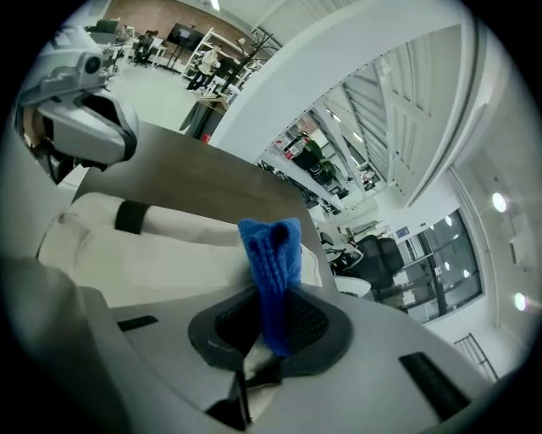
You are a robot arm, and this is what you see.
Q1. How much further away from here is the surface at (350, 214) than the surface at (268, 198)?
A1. About 163.2 in

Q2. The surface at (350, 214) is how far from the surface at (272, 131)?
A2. About 199.9 in

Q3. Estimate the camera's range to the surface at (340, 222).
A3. About 193.0 in

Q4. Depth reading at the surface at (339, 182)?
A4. About 56.4 in

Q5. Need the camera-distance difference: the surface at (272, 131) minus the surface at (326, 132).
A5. About -24.9 in

